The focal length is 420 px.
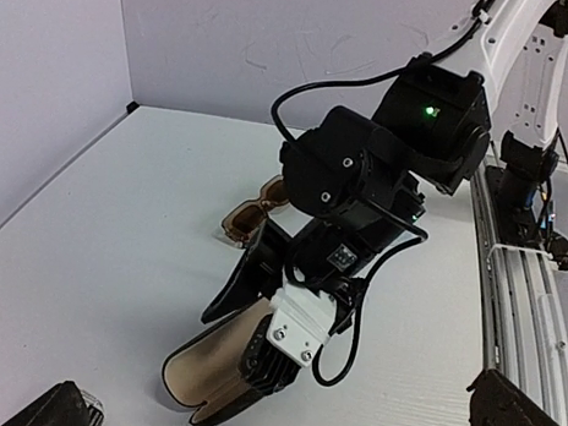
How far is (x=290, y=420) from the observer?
1.223 ft

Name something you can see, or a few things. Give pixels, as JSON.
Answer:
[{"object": "brown sunglasses", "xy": [252, 211]}]

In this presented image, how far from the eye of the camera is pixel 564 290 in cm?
49.0

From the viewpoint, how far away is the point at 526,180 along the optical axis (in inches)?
22.46

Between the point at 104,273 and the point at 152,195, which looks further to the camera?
the point at 152,195

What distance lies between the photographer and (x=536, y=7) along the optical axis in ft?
0.938

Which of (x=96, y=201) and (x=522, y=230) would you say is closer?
(x=522, y=230)

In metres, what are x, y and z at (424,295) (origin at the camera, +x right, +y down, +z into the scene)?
(0.177, 0.104, 0.501)

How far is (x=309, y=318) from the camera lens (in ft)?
0.946

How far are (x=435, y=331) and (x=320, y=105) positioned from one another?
513 mm

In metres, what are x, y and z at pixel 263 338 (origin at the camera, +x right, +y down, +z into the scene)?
(-0.013, 0.081, 0.263)

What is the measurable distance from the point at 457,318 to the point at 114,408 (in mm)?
401

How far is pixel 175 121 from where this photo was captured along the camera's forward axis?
2.726 feet

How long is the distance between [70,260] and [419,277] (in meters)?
0.469

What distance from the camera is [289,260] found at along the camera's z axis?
0.321 m

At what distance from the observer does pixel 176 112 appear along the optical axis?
0.862 meters

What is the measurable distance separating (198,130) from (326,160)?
0.592 m

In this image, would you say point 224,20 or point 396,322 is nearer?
point 396,322
